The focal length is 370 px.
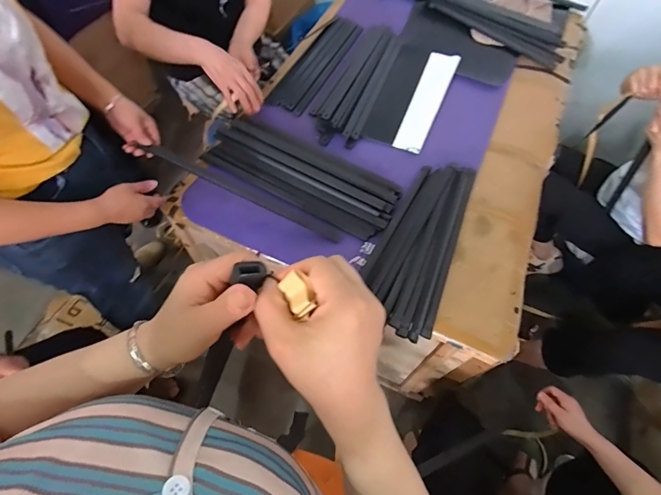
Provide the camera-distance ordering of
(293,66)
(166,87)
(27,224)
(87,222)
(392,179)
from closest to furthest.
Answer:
1. (27,224)
2. (87,222)
3. (392,179)
4. (293,66)
5. (166,87)

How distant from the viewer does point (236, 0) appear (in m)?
1.06

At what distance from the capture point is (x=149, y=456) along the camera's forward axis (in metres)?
0.23

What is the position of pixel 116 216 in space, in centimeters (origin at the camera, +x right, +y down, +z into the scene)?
(-37.7, -5.4, 65.9)

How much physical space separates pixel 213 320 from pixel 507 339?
0.64 meters

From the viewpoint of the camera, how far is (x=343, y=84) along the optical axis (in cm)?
105.4

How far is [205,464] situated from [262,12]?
1154 mm

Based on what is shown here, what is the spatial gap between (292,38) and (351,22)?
1.111 feet

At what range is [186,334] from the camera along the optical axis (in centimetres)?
26.3

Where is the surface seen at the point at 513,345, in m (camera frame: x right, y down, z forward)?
(0.350, 0.186, 0.713)

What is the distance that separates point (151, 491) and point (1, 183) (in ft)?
1.91

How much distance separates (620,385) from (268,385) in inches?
47.57

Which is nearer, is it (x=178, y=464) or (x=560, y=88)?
(x=178, y=464)

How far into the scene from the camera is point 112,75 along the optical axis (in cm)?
156.7

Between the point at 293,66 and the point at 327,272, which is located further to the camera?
the point at 293,66

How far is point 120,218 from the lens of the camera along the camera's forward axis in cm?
66.8

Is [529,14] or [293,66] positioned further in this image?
[529,14]

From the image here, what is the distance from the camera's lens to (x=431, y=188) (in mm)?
868

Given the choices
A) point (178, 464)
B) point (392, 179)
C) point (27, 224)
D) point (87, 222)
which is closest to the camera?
point (178, 464)

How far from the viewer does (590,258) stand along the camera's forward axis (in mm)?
1221

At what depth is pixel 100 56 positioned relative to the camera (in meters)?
1.47

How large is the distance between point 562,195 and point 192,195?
114.0 centimetres

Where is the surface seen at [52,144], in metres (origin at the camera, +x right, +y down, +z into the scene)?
(-0.447, -0.166, 0.602)
